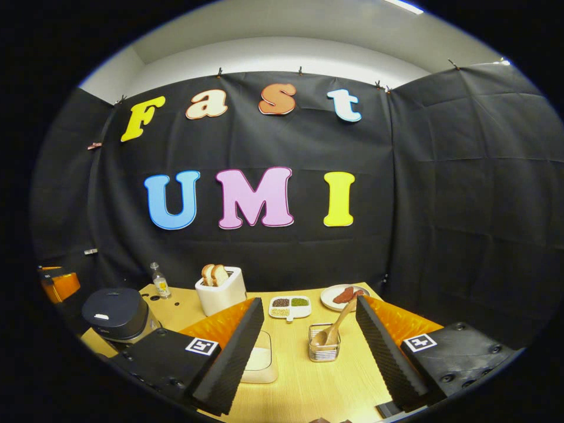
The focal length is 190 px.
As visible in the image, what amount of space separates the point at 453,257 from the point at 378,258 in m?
0.459

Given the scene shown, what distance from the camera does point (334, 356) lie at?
31.4 centimetres

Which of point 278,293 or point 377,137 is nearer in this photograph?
point 278,293

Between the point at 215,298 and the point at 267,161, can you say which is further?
the point at 267,161

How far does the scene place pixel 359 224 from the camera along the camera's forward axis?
969mm

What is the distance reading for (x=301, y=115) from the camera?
925 mm

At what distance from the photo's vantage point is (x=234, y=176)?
875 millimetres

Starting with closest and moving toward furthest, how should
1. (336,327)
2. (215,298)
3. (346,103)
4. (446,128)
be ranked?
(336,327), (215,298), (446,128), (346,103)

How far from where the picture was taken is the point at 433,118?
713 millimetres

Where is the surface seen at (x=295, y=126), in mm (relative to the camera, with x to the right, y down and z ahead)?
(57, -517, 920)

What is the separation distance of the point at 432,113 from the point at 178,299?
1772 millimetres

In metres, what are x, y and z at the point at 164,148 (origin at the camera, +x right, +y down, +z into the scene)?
(-0.629, -0.370, 0.808)

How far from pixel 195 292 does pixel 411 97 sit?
72.19 inches

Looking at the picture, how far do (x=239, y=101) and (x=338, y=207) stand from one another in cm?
85.1

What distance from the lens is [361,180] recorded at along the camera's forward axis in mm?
976

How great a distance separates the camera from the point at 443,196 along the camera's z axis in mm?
709

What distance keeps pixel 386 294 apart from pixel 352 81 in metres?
1.680

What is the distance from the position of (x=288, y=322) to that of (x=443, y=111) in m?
1.423

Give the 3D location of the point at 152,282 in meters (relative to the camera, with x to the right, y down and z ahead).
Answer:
(-0.745, 0.433, 0.804)

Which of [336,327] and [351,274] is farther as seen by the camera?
[351,274]

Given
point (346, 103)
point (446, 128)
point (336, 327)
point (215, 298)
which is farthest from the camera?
point (346, 103)

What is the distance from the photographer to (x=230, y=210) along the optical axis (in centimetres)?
87.6

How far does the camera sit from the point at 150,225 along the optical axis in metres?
0.801
